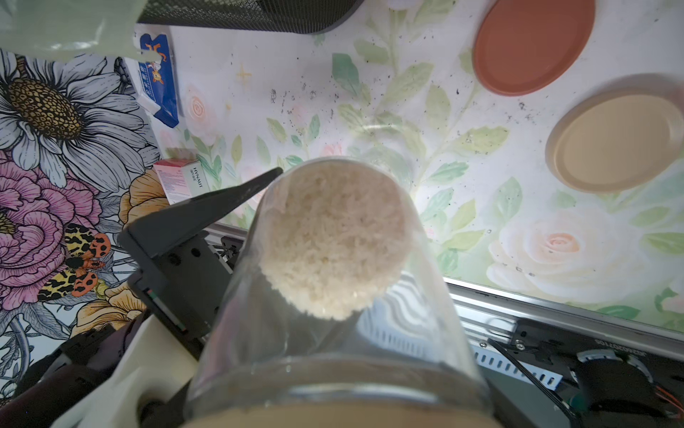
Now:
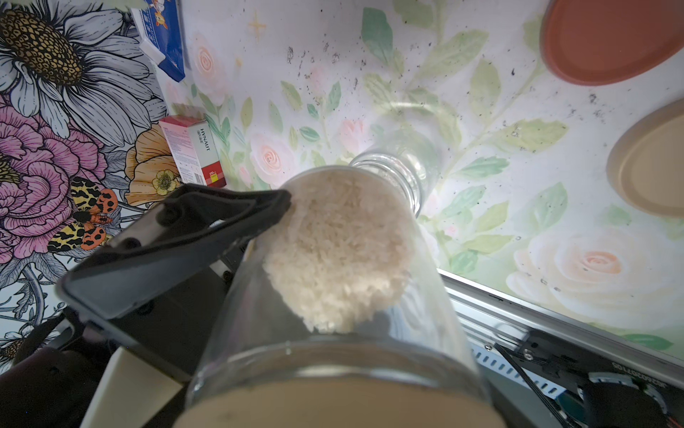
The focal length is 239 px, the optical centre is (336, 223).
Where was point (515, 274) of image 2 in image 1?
[493, 266]
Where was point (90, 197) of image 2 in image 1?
[83, 242]
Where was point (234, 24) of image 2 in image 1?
[223, 75]
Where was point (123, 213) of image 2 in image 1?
[116, 256]
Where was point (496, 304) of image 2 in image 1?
[483, 299]
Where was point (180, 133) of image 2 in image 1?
[174, 174]
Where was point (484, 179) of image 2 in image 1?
[451, 182]
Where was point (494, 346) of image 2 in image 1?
[488, 342]
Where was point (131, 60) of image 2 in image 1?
[127, 114]
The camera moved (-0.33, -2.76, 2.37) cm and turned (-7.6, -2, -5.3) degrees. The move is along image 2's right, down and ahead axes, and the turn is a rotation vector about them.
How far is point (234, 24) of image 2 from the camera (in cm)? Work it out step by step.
Same point in image 1: (223, 75)
Lens distortion: small, but non-square pixels can throw off triangulation
Depth ≈ 33.4 cm
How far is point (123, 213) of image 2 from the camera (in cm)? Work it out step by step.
Same point in image 1: (116, 256)
Lens distortion: small
With the camera's turn undone = (116, 256) rotated by (7.6, 2, 5.3) degrees = (131, 204)
Parallax in y = 204 − 213 = -9 px, too small to triangulate
Depth ≈ 55.1 cm
